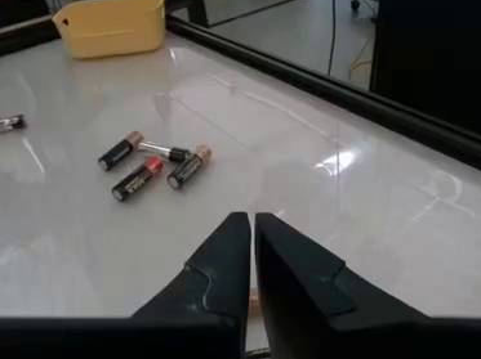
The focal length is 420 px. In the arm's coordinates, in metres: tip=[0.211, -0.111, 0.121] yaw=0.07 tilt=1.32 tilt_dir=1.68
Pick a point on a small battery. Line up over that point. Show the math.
Small battery: pixel (124, 189)
Where the gripper would land: below the image
Gap right in the image ≈ -0.095 m
Gap up in the image ≈ 0.177 m
Image right, in the arm's axes = (cos(yaw), sin(yaw)) = (cos(0.07), sin(0.07)) = (0.998, 0.070)
Image up, in the arm's axes = (-sin(yaw), cos(yaw)) = (-0.070, 0.998)
Move = gap right × image right + gap up × image up = -0.095 × (0.998, 0.070) + 0.177 × (-0.070, 0.998) = (-0.107, 0.170) m
Goal = tip + move = (0.211, -0.111) + (-0.107, 0.170) = (0.104, 0.059) m
Length of the move = √((-0.107)² + 0.170²) = 0.201 m
Lined up before moving (within 0.02 m)? 0.201 ≥ 0.02, so no
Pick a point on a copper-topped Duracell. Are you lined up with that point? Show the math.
Copper-topped Duracell: pixel (121, 149)
Where the gripper would land: below the image
Gap right in the image ≈ -0.109 m
Gap up in the image ≈ 0.239 m
Image right, in the arm's axes = (cos(yaw), sin(yaw)) = (cos(0.07), sin(0.07)) = (0.998, 0.070)
Image up, in the arm's axes = (-sin(yaw), cos(yaw)) = (-0.070, 0.998)
Move = gap right × image right + gap up × image up = -0.109 × (0.998, 0.070) + 0.239 × (-0.070, 0.998) = (-0.126, 0.231) m
Goal = tip + move = (0.211, -0.111) + (-0.126, 0.231) = (0.085, 0.120) m
Length of the move = √((-0.126)² + 0.231²) = 0.263 m
Lined up (within 0.02 m)? 0.263 ≥ 0.02, so no
